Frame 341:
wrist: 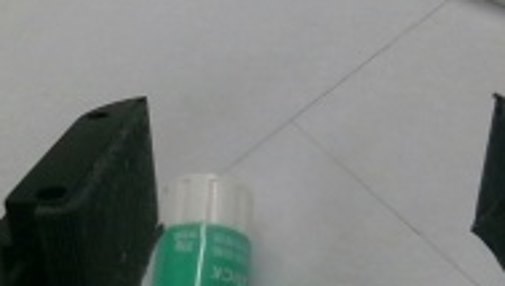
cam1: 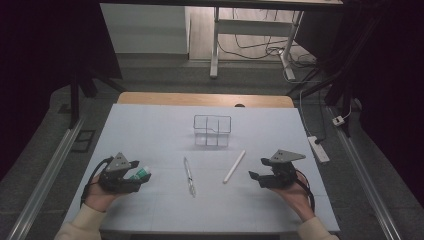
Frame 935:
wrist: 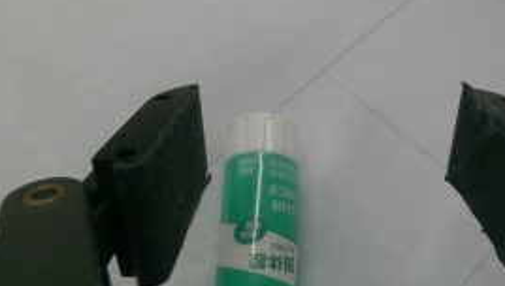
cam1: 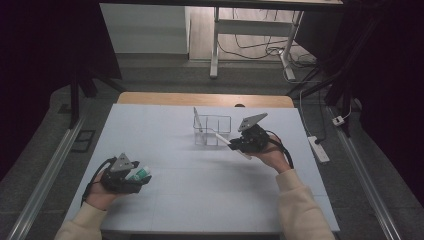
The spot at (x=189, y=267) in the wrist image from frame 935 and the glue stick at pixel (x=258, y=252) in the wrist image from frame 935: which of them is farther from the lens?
The spot at (x=189, y=267) in the wrist image from frame 935.
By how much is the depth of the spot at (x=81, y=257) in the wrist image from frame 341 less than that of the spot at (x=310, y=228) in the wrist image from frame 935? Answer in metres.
0.062 m.
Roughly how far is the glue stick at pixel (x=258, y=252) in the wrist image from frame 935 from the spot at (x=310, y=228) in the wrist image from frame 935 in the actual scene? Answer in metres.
Approximately 0.031 m.
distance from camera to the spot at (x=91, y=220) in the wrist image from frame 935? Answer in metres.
Approximately 0.072 m.
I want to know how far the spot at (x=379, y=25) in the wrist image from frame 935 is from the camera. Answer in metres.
Approximately 0.176 m.
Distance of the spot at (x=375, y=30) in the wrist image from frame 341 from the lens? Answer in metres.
Approximately 0.209 m.
